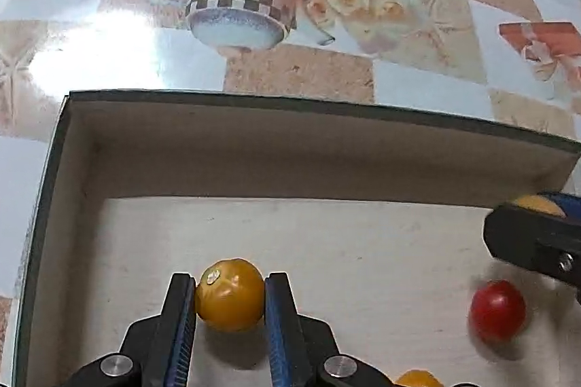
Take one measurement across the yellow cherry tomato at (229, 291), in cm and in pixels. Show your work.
Real size ≈ 2.2 cm
Opposite edges: (229, 259), (229, 331)
Size in the image = 331 − 259 = 72 px
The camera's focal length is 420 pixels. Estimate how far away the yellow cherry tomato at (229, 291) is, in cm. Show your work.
Distance = focal length × real size / size in the image = 420 × 2.2 / 72 = 12.8 cm
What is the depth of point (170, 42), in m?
0.179
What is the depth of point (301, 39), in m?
0.184
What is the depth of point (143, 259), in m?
0.143
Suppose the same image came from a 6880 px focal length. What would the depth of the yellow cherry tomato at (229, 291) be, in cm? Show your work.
Distance = focal length × real size / size in the image = 6880 × 2.2 / 72 = 210.2 cm
